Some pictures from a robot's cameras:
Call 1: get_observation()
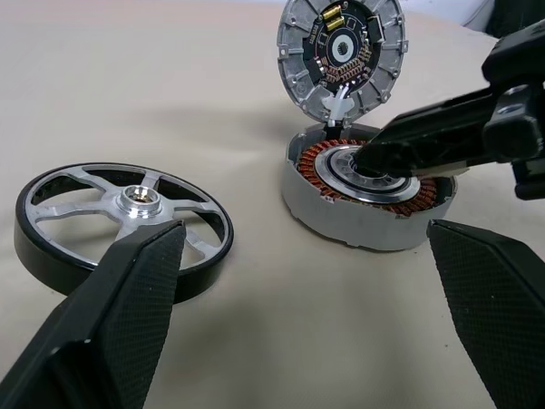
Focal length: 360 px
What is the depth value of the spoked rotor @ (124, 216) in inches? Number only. 6
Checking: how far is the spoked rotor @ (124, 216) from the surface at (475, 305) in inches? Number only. 5
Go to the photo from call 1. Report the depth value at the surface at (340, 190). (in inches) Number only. 7
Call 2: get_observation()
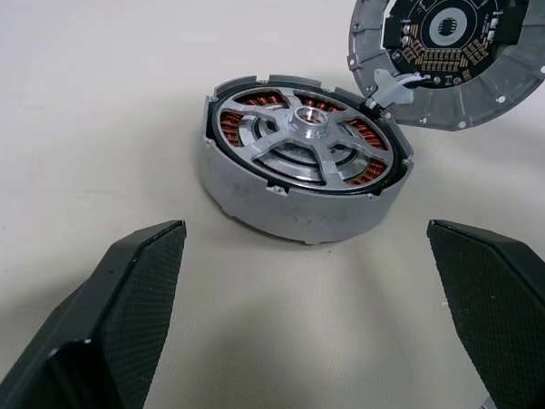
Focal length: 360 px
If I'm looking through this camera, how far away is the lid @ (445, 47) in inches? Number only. 6
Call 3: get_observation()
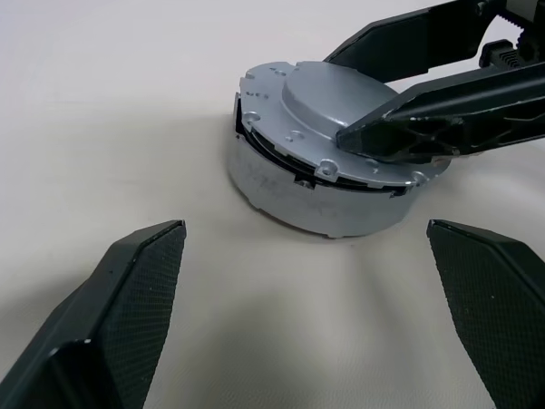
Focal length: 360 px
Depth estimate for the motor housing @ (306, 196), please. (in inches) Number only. 5
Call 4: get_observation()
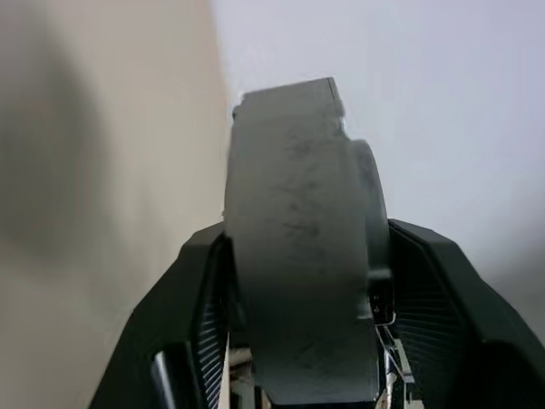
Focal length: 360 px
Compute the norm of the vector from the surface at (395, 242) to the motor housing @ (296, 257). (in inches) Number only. 1
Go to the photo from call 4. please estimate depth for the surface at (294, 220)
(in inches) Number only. 3
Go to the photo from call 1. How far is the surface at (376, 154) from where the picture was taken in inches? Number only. 7
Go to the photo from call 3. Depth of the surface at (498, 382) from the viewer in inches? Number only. 3
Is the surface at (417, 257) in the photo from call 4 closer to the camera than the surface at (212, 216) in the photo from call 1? yes
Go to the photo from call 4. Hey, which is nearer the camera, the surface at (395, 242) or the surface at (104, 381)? surface at (104, 381)
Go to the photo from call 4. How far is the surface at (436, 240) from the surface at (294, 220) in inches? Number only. 1
